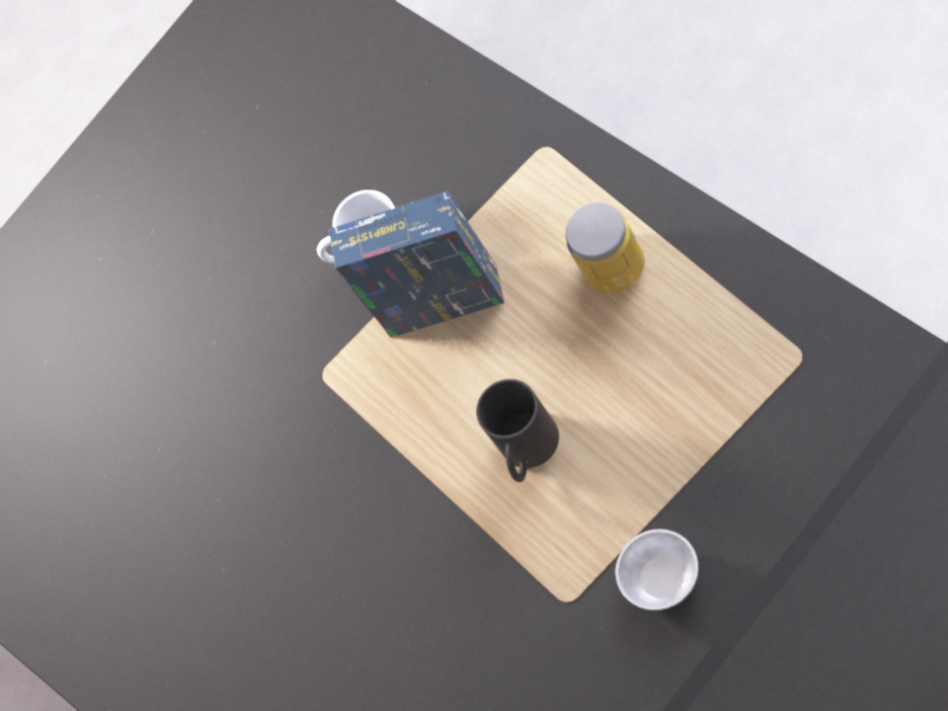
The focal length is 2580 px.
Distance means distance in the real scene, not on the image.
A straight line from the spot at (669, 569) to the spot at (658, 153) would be 1.13 m long.
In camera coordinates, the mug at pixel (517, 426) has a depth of 3.27 m.
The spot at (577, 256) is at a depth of 3.24 m.
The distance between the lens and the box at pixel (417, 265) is 3.21 m.
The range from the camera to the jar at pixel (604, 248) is 3.22 m.
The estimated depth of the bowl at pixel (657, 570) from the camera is 3.15 m.
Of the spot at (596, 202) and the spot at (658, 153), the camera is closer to the spot at (596, 202).
